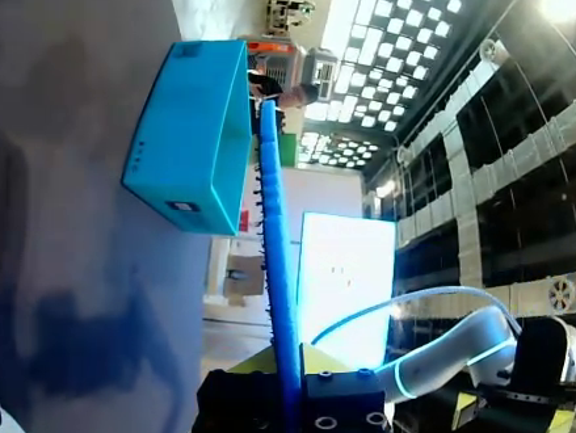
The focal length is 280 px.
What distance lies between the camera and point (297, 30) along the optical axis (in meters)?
6.115

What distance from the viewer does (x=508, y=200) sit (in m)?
4.386

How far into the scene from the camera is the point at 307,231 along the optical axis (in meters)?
1.777

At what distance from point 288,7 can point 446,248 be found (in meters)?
7.309

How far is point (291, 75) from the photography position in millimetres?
2856

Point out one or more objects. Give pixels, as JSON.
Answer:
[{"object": "insole", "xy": [277, 246]}]

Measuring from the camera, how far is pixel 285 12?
18.956 feet

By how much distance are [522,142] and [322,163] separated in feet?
18.877

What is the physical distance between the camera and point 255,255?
1.960 metres

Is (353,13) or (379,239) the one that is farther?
(353,13)

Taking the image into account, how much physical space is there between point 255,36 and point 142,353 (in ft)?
10.607

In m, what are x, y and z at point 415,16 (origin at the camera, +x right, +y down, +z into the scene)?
(3.024, -4.969, 4.937)

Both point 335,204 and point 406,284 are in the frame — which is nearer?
point 335,204

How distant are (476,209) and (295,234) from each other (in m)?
4.955

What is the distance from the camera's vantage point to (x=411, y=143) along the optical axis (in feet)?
24.773

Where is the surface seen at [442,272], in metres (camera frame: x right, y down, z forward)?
(3.783, 1.308, 5.931)

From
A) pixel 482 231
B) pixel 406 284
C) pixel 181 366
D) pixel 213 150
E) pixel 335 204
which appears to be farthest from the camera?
pixel 406 284

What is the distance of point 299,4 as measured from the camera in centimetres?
566.2
